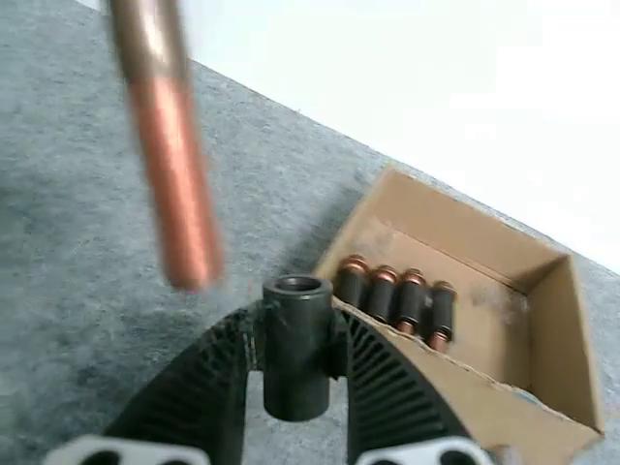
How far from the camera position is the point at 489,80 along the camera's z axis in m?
0.394

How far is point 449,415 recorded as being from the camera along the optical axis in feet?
0.276

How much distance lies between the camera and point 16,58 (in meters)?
0.378

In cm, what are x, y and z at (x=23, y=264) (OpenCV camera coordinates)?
(-15.1, 1.6, 22.3)

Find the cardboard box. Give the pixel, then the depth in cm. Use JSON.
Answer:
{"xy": [542, 320], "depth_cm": 29.7}

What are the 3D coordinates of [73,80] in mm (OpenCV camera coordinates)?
(-214, -132, 379)

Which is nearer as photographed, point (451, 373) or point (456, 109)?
point (451, 373)

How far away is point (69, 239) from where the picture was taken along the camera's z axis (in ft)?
0.804

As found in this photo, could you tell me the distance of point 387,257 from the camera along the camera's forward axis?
1.056ft

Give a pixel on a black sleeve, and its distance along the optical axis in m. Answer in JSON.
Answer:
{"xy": [295, 345], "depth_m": 0.109}

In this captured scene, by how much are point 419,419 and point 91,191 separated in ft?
0.871

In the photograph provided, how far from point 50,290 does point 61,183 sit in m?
0.090

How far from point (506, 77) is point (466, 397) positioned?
298 millimetres

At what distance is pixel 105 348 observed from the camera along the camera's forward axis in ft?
0.666

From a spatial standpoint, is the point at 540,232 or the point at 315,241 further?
the point at 540,232

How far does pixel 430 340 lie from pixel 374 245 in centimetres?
9.1

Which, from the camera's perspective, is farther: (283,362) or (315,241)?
(315,241)

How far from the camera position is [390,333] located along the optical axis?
0.669ft

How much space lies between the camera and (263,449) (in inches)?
7.53
